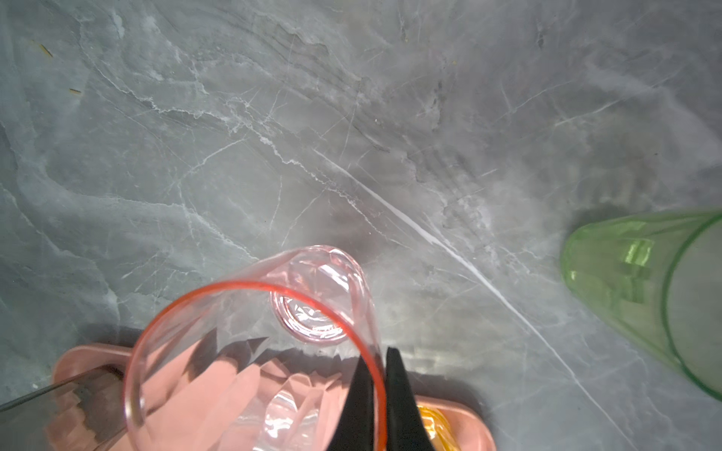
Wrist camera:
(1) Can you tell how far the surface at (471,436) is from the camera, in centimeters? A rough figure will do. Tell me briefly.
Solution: In this image, the depth of the surface at (471,436) is roughly 20 centimeters.
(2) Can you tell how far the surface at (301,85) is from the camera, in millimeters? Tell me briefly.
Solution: The camera sees the surface at (301,85) at a depth of 214 millimeters.
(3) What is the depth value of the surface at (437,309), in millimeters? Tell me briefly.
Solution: The surface at (437,309) lies at roughly 207 millimeters from the camera.
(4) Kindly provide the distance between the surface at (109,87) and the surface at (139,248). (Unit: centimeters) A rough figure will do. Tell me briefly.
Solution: As the crow flies, the surface at (109,87) to the surface at (139,248) is 14 centimeters.
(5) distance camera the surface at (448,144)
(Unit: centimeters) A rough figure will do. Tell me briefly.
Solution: The surface at (448,144) is at a depth of 20 centimeters.
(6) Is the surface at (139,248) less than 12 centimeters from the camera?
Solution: no
